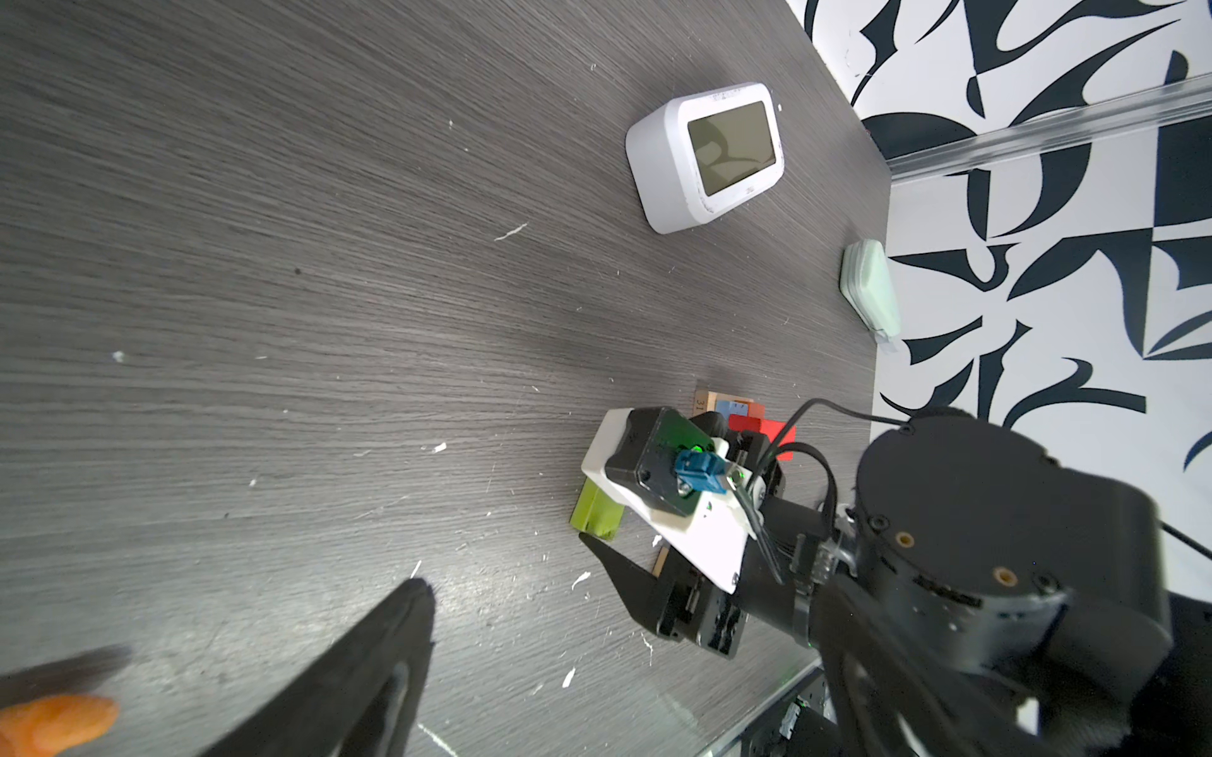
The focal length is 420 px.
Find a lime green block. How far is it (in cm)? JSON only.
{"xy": [600, 513], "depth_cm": 27.5}
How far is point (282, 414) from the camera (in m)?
0.173
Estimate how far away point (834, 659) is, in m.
0.093
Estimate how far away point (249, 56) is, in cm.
16.3
